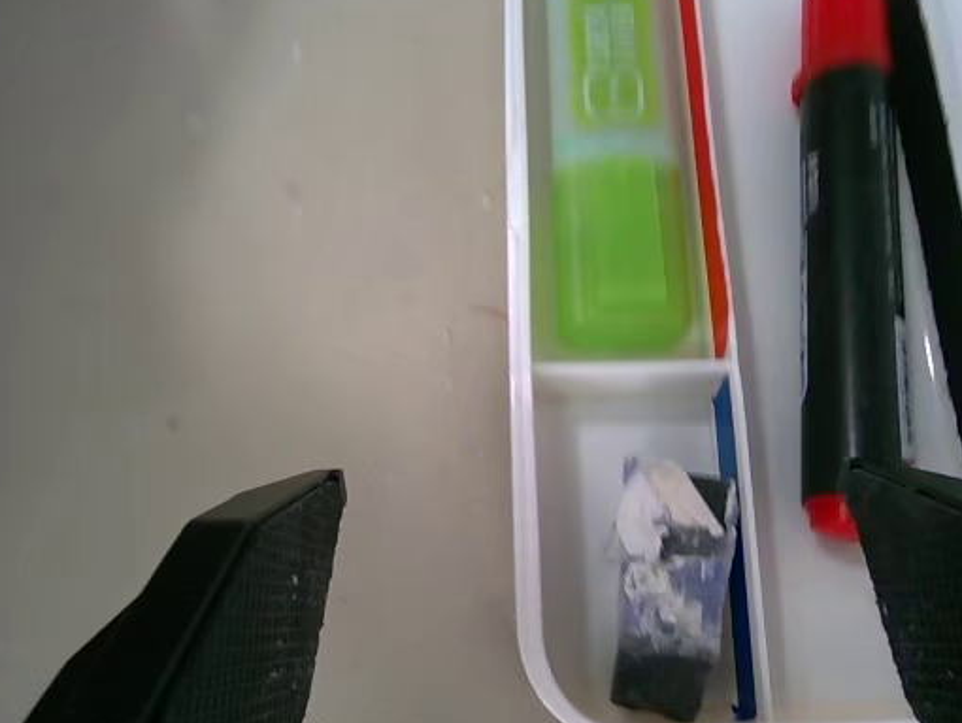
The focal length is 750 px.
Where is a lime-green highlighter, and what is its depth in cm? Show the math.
Position in the image: (625, 257)
Opposite edges: (553, 166), (680, 161)
Size in the image = sqrt((680 - 553)^2 + (166 - 161)^2) = 127 px
Physical size: about 2.5 cm
Distance from the camera = focal length * physical size / size in the image = 750 * 2.5 / 127 = 14.8 cm
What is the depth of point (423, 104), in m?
0.168
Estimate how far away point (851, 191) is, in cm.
14.3
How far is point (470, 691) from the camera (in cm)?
13.3
